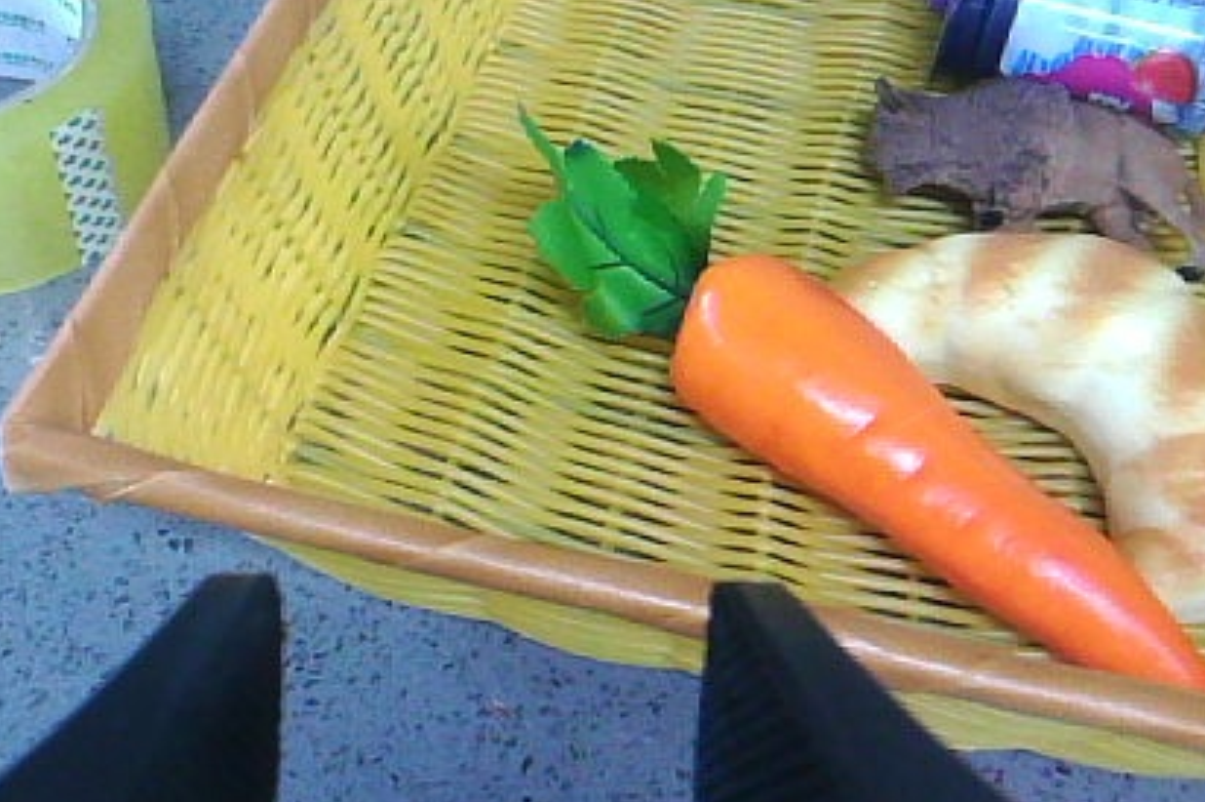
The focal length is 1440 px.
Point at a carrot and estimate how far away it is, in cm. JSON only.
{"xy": [785, 367], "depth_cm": 31.4}
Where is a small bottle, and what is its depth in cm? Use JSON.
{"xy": [1142, 36], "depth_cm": 39.9}
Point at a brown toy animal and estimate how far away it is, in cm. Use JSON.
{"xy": [1007, 144], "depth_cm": 38.4}
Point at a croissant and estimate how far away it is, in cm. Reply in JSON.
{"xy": [1077, 335], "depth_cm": 32.5}
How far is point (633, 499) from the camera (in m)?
0.324
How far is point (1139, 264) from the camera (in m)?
0.335
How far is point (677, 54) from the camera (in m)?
0.438
